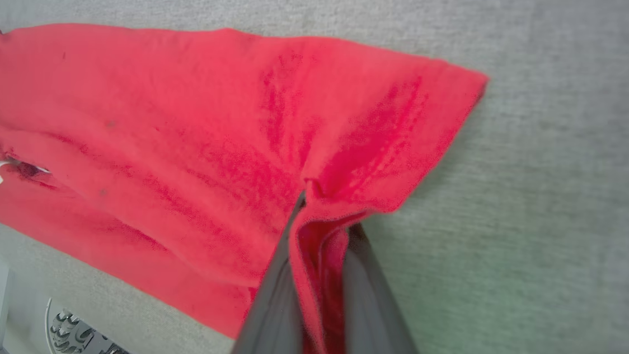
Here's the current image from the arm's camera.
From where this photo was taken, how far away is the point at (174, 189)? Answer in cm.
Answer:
13.9 cm.
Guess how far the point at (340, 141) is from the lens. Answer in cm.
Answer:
9.8 cm.
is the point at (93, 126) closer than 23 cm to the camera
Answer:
Yes.
